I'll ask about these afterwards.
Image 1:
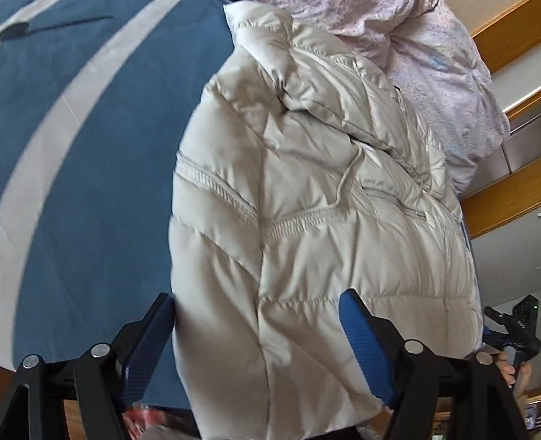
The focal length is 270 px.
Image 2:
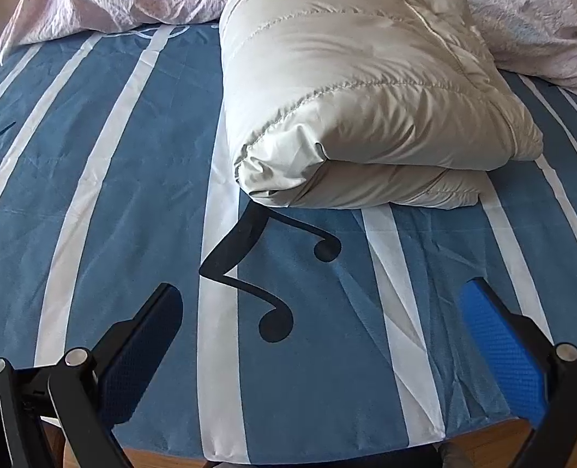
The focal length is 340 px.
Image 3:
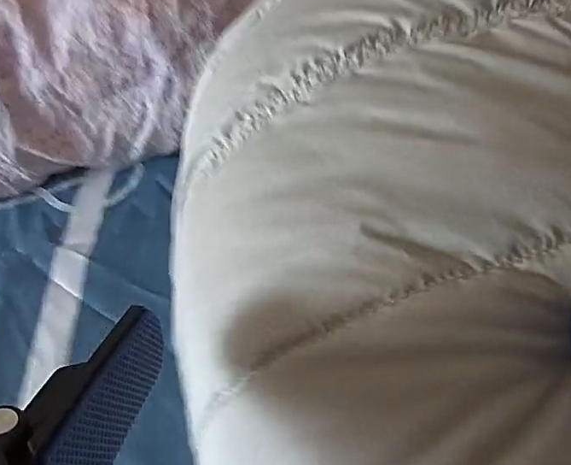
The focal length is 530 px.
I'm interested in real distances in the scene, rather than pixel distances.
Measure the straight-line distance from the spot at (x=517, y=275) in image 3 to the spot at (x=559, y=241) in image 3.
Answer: 1.4 centimeters
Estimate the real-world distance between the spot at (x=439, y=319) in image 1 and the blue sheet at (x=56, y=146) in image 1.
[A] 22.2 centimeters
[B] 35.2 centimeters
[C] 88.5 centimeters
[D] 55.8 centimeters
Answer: B
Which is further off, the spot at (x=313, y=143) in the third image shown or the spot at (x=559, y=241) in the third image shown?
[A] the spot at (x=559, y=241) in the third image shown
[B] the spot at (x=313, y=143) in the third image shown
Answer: B
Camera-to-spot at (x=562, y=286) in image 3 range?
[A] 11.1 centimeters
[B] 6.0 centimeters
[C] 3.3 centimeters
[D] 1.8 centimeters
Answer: A
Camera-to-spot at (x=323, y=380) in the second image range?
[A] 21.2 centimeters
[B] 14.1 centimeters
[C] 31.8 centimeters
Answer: A
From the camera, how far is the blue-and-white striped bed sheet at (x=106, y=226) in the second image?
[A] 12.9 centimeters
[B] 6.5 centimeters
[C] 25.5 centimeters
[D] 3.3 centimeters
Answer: C
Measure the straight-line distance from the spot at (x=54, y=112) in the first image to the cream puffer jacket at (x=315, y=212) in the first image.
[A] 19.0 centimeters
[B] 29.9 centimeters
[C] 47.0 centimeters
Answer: A
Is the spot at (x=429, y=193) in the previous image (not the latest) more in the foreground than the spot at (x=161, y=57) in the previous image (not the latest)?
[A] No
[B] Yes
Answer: B
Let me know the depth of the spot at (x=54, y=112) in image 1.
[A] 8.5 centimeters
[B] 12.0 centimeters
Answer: B
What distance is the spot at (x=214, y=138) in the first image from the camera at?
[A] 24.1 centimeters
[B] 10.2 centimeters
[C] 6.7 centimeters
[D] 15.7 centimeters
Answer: D
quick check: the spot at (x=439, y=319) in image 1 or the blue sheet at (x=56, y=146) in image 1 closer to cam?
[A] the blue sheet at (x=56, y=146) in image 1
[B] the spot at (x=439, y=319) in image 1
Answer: A
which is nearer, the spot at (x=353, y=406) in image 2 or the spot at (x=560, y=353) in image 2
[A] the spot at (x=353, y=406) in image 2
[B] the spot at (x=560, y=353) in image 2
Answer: B
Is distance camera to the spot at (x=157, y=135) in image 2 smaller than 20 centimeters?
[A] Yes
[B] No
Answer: B
